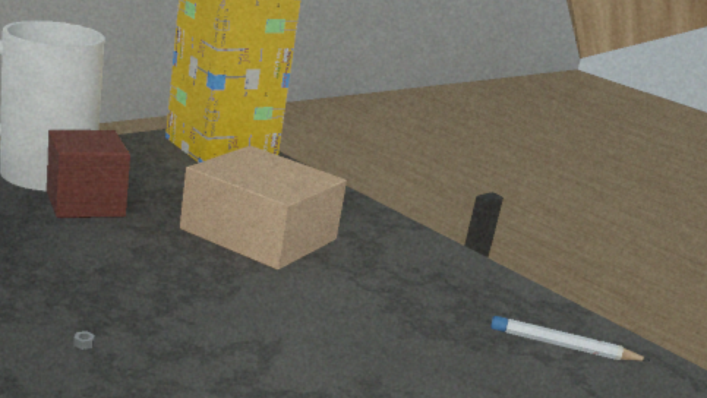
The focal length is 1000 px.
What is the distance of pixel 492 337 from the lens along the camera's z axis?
1.964 feet

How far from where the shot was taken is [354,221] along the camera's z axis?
2.398 feet

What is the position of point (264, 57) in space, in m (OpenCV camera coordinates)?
(-0.070, -0.109, 0.776)

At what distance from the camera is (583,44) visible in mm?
363

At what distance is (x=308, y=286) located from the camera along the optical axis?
0.620 m

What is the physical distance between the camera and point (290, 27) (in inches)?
30.69

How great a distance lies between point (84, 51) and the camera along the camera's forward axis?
66.5 centimetres

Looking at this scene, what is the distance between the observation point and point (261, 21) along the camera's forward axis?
76.2cm

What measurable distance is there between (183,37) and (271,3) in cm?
8.0

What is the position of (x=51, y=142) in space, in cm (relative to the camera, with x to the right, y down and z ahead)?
(-20.2, -3.8, 65.8)

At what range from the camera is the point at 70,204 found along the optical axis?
2.127 ft

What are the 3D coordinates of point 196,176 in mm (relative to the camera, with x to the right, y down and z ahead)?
(-102, -15, 647)

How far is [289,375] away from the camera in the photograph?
51.8cm
